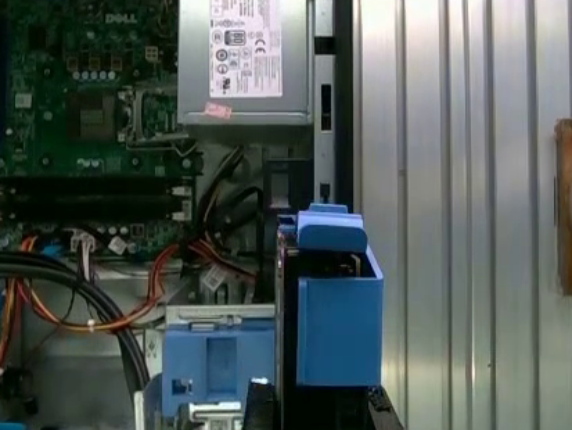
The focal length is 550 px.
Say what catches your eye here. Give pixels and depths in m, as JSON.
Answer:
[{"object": "carrier", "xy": [337, 312], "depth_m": 0.130}, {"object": "white sticker", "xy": [247, 21], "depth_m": 0.318}]

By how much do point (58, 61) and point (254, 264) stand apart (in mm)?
235

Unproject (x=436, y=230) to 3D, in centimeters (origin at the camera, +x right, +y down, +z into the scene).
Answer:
(13.3, 1.4, 48.5)

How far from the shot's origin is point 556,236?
19.18 inches

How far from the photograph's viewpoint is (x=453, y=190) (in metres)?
0.484

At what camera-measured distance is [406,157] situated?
48.4 centimetres

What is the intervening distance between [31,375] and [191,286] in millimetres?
158

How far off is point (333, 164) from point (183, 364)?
14.0 cm

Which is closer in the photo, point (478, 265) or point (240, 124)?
point (240, 124)

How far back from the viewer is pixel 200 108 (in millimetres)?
318

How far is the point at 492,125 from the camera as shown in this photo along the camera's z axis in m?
0.485

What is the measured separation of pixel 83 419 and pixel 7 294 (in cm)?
14.5

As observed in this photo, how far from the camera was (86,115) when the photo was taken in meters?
0.452

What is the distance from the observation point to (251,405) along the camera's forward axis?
139mm

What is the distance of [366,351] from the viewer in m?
0.130

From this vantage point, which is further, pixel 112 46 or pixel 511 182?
pixel 511 182

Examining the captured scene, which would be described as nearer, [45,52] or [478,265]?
[45,52]

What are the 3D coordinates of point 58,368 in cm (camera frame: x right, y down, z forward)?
(-19.5, 13.1, 47.6)
